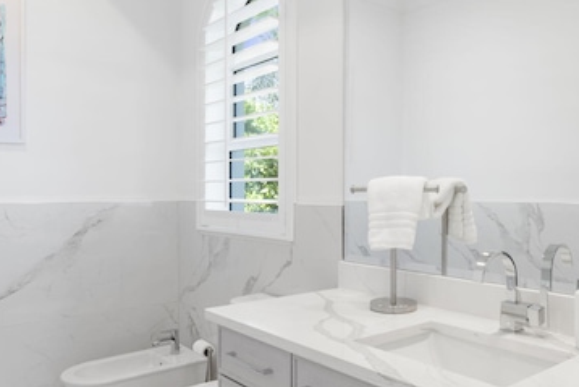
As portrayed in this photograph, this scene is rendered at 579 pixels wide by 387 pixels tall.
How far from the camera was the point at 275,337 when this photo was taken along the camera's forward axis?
1411mm

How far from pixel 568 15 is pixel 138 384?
232cm

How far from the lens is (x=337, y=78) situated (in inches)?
81.3

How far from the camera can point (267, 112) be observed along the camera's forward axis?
8.22 ft

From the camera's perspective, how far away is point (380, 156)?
6.24ft

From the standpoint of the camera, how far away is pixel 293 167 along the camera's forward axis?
228cm

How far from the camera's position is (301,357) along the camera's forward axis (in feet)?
4.38

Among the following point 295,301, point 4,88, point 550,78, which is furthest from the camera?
point 4,88

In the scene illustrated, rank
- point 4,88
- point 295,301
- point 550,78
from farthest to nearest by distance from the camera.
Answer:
point 4,88 → point 295,301 → point 550,78

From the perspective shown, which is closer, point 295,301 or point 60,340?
point 295,301

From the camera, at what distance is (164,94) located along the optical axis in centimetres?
313

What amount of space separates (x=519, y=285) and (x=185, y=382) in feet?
6.20

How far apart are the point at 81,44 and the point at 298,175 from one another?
1.42m

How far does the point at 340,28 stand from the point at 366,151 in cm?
49

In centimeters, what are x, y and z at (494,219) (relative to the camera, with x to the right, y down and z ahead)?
(61, 8, 153)

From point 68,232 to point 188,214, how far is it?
1.95 ft

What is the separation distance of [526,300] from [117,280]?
2.21 meters

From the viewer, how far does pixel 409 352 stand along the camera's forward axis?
145 cm

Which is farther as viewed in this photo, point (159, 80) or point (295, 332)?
point (159, 80)

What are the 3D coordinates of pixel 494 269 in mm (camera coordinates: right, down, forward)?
(606, 225, 1520)

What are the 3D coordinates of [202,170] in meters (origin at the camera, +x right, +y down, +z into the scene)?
(-0.45, -0.12, 2.97)

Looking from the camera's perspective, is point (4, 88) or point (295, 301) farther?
point (4, 88)

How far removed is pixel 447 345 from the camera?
1.45 metres
